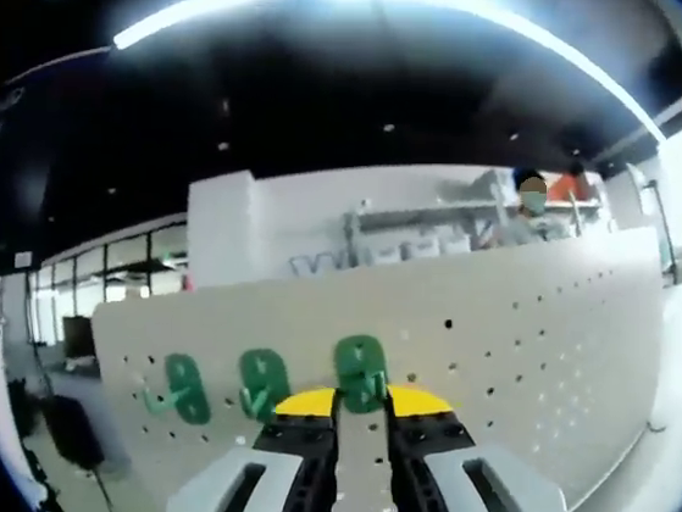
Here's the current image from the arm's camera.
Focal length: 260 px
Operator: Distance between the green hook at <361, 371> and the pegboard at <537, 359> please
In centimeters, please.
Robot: about 13 cm
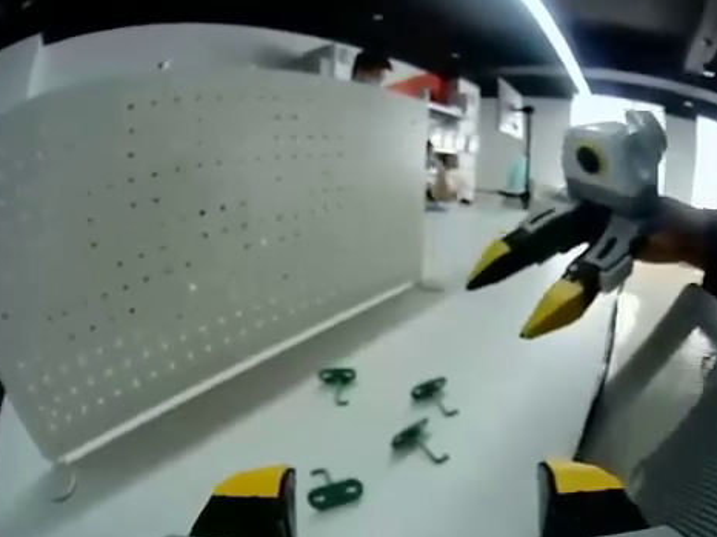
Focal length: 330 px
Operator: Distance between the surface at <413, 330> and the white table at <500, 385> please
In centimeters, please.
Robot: about 17 cm
